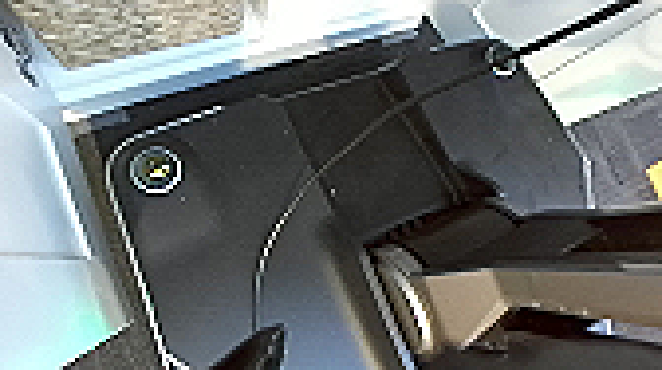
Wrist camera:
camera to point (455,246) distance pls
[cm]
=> 36 cm
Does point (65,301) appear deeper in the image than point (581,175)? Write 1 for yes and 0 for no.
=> 0
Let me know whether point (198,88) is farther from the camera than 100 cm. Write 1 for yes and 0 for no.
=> 0
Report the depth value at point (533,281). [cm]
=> 23 cm
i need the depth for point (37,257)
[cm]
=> 34 cm
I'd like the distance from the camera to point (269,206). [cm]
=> 43 cm
